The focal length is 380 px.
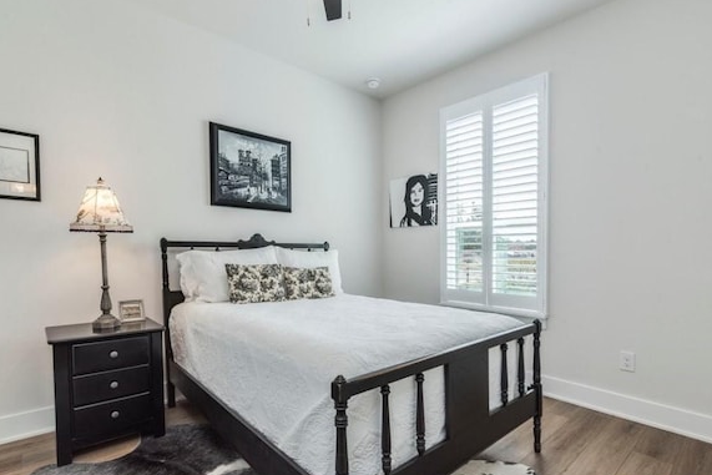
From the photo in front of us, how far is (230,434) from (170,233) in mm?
1598

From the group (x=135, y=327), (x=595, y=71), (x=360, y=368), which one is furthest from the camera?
(x=595, y=71)

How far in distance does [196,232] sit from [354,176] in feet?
5.84

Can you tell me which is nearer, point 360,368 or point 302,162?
point 360,368

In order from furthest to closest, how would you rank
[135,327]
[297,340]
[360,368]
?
[135,327], [297,340], [360,368]

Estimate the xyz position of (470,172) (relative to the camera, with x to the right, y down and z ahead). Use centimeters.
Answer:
(102, -58, 340)

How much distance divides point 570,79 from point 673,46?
1.96 ft

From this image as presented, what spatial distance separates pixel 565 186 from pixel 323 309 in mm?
2017

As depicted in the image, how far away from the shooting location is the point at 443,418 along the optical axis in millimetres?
1543

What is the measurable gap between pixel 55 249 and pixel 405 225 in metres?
2.93

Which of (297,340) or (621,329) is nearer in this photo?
(297,340)

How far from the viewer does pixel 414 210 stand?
3948mm

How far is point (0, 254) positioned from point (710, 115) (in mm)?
4203

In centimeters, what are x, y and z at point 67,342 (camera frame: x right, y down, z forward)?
(-146, 53, 192)

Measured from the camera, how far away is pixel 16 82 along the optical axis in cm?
226

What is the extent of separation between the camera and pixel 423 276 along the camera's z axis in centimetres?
388

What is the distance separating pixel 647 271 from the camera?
8.07ft

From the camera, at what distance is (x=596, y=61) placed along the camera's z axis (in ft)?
8.82

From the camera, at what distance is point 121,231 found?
2.26 m

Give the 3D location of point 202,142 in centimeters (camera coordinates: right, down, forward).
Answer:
(-120, -74, 299)

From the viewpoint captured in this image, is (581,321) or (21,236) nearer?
(21,236)

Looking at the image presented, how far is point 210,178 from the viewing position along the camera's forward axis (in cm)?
302

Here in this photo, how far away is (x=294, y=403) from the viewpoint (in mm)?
1401
